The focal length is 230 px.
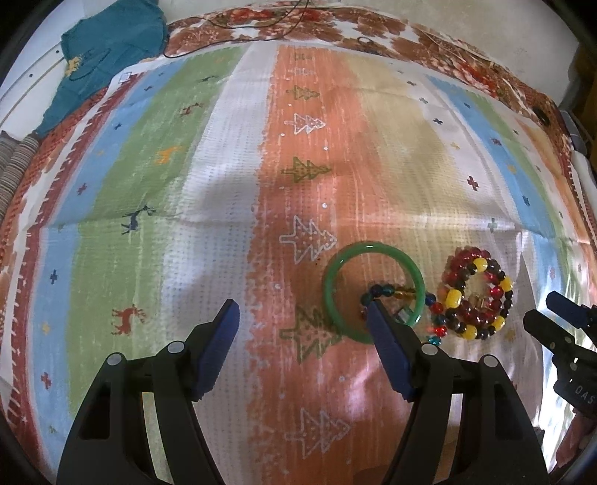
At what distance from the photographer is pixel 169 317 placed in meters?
0.133

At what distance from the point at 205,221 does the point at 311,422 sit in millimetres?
160

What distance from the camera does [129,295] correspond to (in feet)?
0.442

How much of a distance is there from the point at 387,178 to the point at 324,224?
79 millimetres

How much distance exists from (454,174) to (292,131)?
18.2 cm

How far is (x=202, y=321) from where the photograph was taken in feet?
0.444

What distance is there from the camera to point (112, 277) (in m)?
0.138

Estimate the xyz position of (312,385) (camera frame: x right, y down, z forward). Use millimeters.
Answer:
(6, 88, 125)

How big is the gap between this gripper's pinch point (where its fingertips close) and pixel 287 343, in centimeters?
2.9

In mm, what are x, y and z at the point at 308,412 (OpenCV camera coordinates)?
(3, 105, 116)

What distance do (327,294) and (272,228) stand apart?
0.063 meters

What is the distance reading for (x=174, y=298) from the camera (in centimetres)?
13.8

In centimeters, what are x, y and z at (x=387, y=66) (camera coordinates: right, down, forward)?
(16.4, -34.8, 32.2)

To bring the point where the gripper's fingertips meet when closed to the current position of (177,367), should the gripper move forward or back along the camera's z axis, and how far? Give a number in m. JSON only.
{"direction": "back", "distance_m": 0.069}

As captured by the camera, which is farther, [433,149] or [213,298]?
[433,149]

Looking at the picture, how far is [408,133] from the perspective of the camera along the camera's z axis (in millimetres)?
227

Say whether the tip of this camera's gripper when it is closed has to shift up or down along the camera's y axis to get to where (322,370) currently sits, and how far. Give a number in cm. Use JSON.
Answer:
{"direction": "down", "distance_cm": 4.5}

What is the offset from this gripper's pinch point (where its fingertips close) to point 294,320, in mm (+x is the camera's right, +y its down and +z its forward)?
(-5, 14, 13)

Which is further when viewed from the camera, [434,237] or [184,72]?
[184,72]

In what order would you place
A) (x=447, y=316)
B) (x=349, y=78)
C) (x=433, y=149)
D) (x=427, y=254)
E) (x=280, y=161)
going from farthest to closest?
(x=349, y=78) > (x=433, y=149) > (x=280, y=161) > (x=427, y=254) > (x=447, y=316)

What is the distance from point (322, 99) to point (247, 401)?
0.309 meters

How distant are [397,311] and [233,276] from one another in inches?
4.65

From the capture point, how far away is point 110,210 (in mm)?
161

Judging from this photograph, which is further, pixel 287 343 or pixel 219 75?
pixel 219 75

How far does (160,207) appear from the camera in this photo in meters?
0.163

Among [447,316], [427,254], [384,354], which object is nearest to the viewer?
[384,354]

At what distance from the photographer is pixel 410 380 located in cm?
6.3
